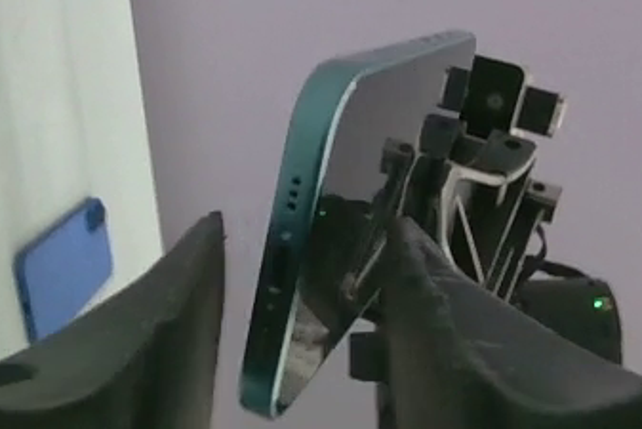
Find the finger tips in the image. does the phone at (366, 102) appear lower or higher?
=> higher
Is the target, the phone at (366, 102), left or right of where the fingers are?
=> right
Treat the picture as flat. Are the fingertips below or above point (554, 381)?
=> above
